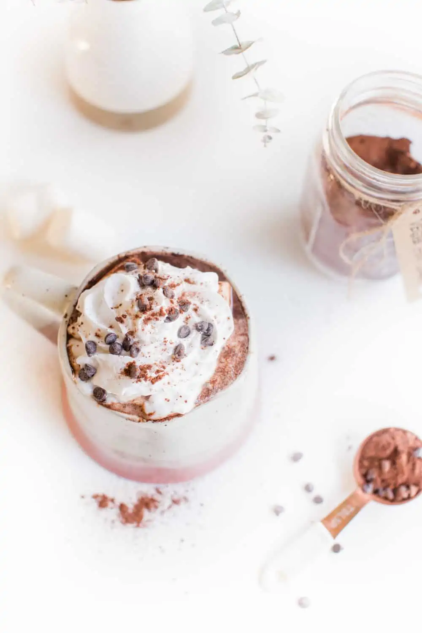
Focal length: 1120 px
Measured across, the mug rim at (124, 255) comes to 9 centimeters.
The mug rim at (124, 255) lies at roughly 54 centimeters from the camera.
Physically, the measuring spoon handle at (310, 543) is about 7 centimeters in length.
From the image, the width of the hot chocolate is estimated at 8 centimeters.
